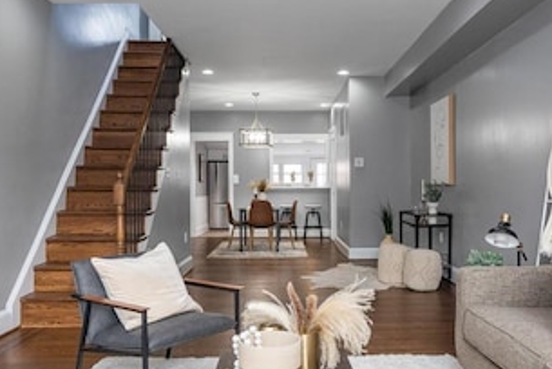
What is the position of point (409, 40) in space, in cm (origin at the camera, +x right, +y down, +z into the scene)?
(143, -153, 570)

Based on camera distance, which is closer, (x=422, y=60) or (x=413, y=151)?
(x=422, y=60)

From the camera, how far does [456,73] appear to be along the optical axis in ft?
18.2

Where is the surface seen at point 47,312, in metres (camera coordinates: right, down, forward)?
(-1.74, 0.98, 4.15)

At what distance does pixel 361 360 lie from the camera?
10.5 feet

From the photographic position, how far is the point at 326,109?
11.3m

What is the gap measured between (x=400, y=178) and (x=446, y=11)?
11.1 feet

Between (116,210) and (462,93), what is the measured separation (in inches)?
139

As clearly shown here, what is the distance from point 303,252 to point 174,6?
4.86 metres

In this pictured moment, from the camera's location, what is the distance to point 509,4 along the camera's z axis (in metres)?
3.64

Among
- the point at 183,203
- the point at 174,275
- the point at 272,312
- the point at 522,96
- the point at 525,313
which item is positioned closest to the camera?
the point at 272,312

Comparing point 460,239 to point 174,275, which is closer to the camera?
point 174,275

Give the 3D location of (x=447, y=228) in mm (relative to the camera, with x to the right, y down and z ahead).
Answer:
(1929, 499, 5949)

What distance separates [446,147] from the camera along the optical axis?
19.2 ft

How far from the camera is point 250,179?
461 inches

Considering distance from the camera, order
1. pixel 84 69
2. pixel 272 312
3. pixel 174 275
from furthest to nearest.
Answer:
pixel 84 69, pixel 174 275, pixel 272 312

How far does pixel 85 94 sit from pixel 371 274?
3765mm

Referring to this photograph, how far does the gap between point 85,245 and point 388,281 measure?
10.1 feet

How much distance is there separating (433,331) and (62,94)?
3.88 meters

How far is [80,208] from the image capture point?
5035mm

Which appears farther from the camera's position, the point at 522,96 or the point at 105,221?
the point at 105,221

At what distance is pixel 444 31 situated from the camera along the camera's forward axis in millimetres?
4644

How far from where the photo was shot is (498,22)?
4.08 m
